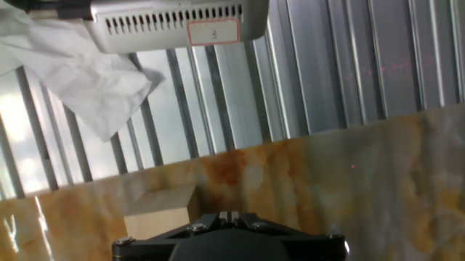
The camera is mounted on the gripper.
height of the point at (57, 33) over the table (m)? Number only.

0.018

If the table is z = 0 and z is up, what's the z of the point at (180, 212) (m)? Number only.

0.062

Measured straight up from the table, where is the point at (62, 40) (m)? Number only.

0.017

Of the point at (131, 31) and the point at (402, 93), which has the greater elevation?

point at (131, 31)

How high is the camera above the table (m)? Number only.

0.343

